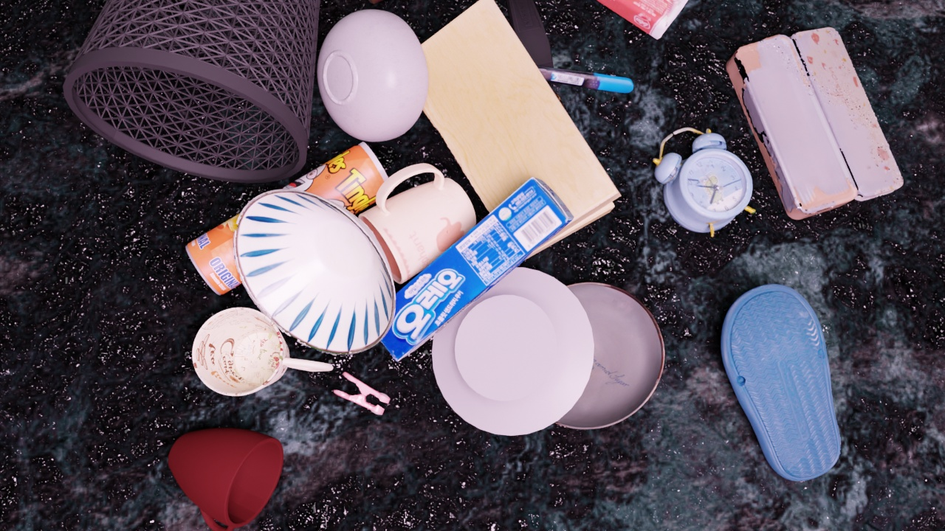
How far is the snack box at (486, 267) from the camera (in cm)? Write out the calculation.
Endpoints: (382, 343), (556, 195)
Real size ≈ 22.8 cm
Apparent size = √((556 − 382)² + (343 − 195)²) = 228 px
Focal length ≈ 680 px
Depth = focal length × real size / apparent size = 680 × 22.8 / 228 = 68.0 cm
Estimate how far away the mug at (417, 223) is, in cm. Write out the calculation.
Endpoints: (385, 254), (463, 188)
Real size ≈ 10.6 cm
Apparent size = √((463 − 385)² + (254 − 188)²) = 102 px
Depth = focal length × real size / apparent size = 680 × 10.6 / 102 = 70.7 cm
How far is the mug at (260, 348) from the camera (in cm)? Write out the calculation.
Endpoints: (192, 349), (333, 367)
Real size ≈ 14.0 cm
Apparent size = √((333 − 192)² + (367 − 349)²) = 142 px
Depth = focal length × real size / apparent size = 680 × 14.0 / 142 = 67.0 cm
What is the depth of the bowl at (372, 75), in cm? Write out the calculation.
Endpoints: (372, 9), (372, 141)
Real size ≈ 13.9 cm
Apparent size = 141 − 9 = 132 px
Depth = focal length × real size / apparent size = 680 × 13.9 / 132 = 71.6 cm
